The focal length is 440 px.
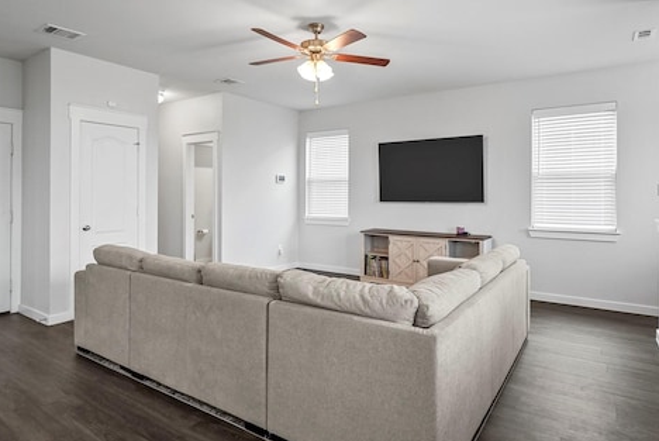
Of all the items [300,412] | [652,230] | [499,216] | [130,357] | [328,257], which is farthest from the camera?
[328,257]

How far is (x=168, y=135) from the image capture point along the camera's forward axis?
6.67 meters

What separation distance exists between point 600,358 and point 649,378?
1.25 feet

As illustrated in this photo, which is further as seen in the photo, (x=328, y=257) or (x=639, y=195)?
(x=328, y=257)

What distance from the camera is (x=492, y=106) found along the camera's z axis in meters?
5.32

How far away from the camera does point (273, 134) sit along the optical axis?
6675 mm

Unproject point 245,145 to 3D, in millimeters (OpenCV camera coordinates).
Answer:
(-1186, -1078, 6195)

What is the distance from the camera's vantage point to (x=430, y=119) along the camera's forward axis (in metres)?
5.85

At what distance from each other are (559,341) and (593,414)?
128 cm

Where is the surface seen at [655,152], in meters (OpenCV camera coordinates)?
(3.40, -0.71, 4.36)

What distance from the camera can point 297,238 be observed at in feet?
24.0

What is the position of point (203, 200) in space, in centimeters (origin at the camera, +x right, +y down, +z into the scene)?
(-207, -35, 728)

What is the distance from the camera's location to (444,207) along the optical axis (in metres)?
5.85

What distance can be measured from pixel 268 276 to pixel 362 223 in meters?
4.38

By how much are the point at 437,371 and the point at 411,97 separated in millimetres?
4871

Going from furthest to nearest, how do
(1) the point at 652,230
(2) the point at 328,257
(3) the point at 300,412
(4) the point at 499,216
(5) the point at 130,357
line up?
(2) the point at 328,257 > (4) the point at 499,216 > (1) the point at 652,230 > (5) the point at 130,357 > (3) the point at 300,412

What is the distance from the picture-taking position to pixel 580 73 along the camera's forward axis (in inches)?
185

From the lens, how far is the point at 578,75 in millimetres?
4723

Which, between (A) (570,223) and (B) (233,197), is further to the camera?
(B) (233,197)

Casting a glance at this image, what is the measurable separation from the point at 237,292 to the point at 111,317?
51.3 inches

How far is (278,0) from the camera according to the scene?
3.03 metres

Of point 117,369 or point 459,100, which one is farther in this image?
point 459,100

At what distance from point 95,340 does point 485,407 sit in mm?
2752
